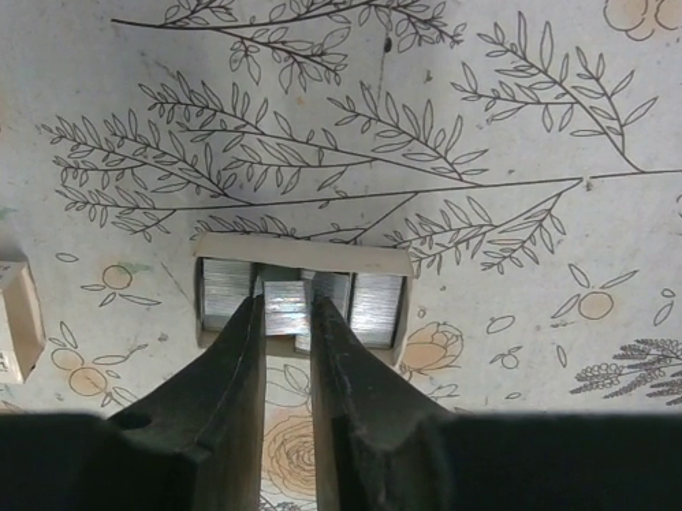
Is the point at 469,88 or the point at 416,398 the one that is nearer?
the point at 416,398

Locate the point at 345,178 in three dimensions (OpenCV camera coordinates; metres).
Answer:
(0.001, -0.019, 0.148)

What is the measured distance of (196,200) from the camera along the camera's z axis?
0.493ft

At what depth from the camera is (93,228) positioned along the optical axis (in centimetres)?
15.4

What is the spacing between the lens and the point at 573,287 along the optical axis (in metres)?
0.17

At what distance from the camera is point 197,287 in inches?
6.03

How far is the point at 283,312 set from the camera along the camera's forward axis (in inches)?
6.11

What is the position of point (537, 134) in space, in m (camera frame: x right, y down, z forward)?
(0.046, -0.029, 0.143)

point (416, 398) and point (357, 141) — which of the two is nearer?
point (416, 398)

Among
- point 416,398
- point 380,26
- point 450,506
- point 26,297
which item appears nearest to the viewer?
point 450,506

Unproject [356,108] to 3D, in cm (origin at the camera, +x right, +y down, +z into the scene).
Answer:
(0.3, -3.5, 13.9)

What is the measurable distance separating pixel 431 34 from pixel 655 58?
0.05 m

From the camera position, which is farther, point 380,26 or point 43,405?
point 43,405

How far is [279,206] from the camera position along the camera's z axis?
0.15m

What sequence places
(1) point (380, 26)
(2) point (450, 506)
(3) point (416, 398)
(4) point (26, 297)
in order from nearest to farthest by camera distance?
1. (2) point (450, 506)
2. (3) point (416, 398)
3. (1) point (380, 26)
4. (4) point (26, 297)

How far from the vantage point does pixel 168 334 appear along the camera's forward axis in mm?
172

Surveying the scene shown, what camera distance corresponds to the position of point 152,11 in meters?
0.13

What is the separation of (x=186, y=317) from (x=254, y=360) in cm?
7.2

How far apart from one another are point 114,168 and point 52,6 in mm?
40

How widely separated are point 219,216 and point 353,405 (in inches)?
3.32

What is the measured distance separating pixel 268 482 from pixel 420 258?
0.10m

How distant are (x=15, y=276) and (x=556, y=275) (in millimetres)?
145

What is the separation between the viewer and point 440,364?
0.583ft
